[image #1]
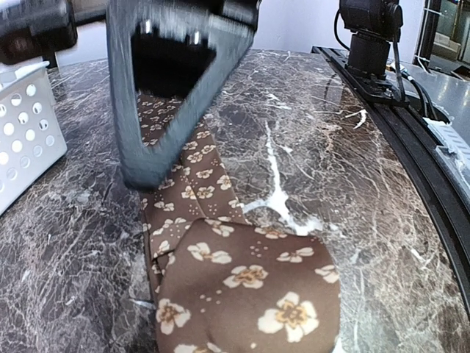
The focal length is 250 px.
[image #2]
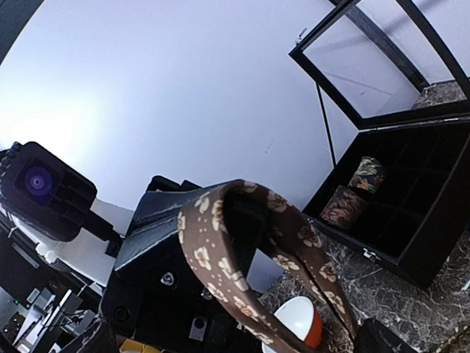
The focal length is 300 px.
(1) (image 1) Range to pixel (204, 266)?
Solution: 65 mm
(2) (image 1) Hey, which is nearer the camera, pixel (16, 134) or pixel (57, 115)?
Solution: pixel (16, 134)
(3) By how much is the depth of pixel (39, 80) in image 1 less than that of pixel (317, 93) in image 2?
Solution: 568 mm
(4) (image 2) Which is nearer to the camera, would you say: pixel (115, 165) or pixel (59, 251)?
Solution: pixel (59, 251)
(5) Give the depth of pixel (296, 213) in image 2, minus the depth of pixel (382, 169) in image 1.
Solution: -69 mm
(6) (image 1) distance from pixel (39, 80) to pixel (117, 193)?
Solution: 109 mm
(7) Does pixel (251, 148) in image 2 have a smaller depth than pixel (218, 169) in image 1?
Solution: no
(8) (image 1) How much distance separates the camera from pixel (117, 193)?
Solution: 161 mm
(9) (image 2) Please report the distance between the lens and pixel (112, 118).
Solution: 670 mm
